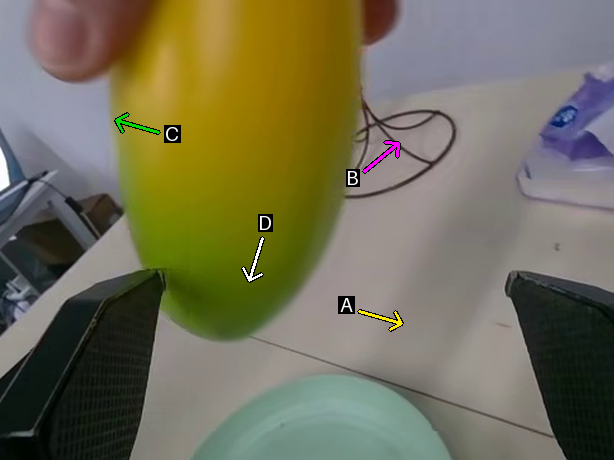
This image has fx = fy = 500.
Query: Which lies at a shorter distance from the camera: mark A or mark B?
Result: Mark A
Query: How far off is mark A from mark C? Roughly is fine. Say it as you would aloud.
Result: Twelve inches
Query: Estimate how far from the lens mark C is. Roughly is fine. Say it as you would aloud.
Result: Three inches
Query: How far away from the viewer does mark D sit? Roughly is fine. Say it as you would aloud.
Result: Four inches
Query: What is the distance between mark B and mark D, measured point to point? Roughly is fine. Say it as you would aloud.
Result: Twenty inches
